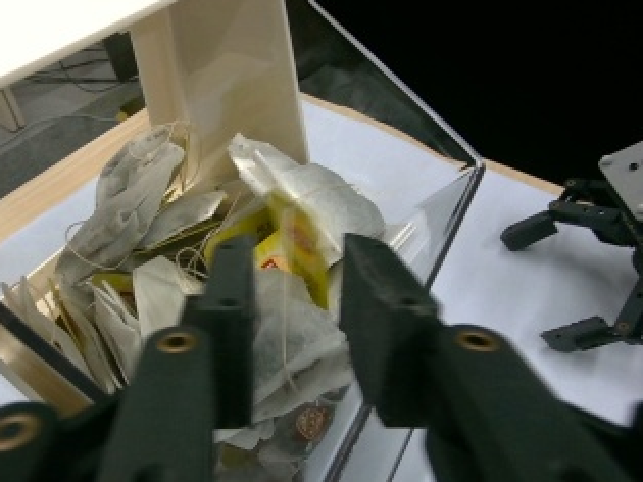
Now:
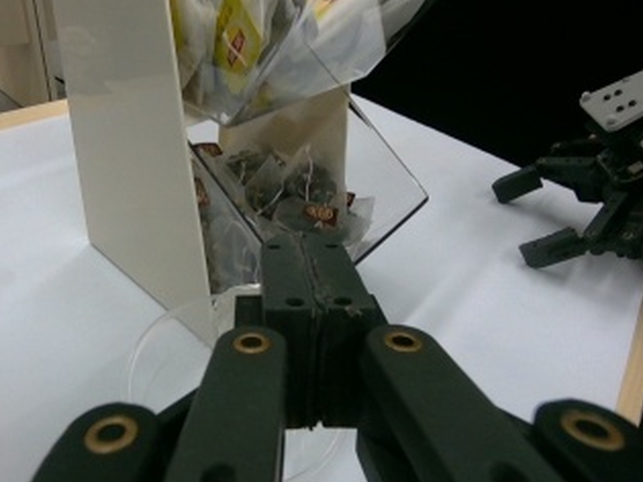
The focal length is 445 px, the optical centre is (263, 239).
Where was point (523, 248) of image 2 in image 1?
[545, 336]
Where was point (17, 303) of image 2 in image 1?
out of view
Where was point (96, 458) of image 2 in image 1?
on the gripper
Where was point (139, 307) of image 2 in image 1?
out of view
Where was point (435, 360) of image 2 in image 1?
on the gripper
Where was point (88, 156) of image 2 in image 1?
hidden
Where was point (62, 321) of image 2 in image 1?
out of view
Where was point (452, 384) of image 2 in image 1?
on the gripper
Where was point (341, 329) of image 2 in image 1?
on the gripper
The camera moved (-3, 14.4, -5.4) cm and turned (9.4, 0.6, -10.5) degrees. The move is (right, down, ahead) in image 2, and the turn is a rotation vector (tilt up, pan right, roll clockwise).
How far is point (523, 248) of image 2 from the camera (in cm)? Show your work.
In image 1: (545, 336)
Lens distortion: small
Corrected for the turn = (545, 336) rotated by (-9.4, -0.6, 10.5) degrees = (525, 468)
Disparity in y = 468 - 248 = 220 px
Pixels from centre = 468 - 239 = 229 px
Depth = (focal length * move down - pixels from centre * move ahead) / disparity = (445 * 14.4 - 229 * (-5.4)) / 220 = (6408 - (-1236.6)) / 220 = 7644.6 / 220 = 34.7 cm
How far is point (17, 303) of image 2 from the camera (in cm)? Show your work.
In image 1: out of view, so can't triangulate
Depth ~ 26.2 cm
